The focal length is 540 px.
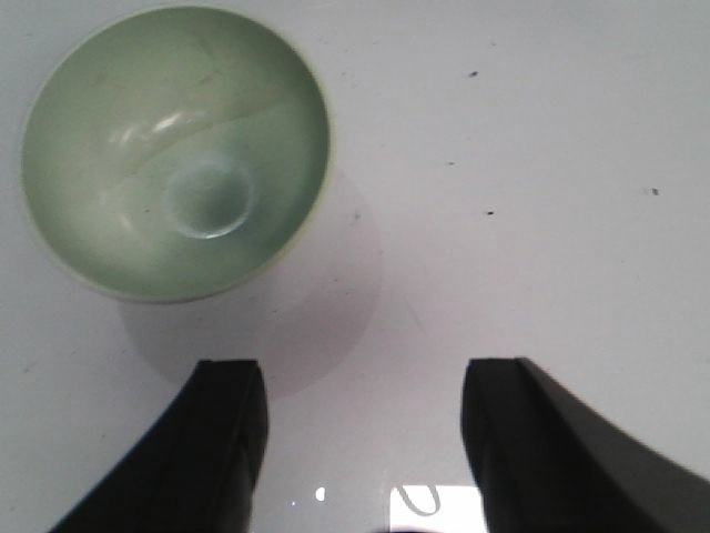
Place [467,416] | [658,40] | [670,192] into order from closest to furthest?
[467,416] < [670,192] < [658,40]

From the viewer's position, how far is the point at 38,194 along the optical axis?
24.9 centimetres

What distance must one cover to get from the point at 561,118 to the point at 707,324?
0.13 m

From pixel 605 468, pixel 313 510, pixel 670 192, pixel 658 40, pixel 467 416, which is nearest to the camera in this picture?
pixel 605 468

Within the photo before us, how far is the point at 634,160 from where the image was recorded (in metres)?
0.30

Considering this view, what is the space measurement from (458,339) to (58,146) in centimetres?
21.7

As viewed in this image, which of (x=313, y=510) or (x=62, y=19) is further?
(x=62, y=19)

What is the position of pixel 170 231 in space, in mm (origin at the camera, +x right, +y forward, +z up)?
(-95, 287, 12)

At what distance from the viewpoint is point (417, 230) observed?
0.29 meters

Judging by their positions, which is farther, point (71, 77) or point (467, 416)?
point (71, 77)

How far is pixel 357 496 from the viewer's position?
0.852 feet

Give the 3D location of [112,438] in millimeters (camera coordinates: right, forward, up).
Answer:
(-114, 263, -88)

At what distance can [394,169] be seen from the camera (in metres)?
0.30

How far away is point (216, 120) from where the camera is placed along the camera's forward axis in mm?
301

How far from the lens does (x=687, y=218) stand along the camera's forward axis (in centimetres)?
29.2

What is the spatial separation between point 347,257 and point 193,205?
0.09 metres

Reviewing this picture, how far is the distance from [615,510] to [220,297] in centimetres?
23.2

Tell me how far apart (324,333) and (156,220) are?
4.19 inches

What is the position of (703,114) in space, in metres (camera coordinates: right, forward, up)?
(0.196, 0.306, 0.077)

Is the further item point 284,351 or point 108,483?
point 284,351

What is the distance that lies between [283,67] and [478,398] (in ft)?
0.67

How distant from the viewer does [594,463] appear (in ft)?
0.25

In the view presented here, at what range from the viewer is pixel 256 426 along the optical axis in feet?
0.35
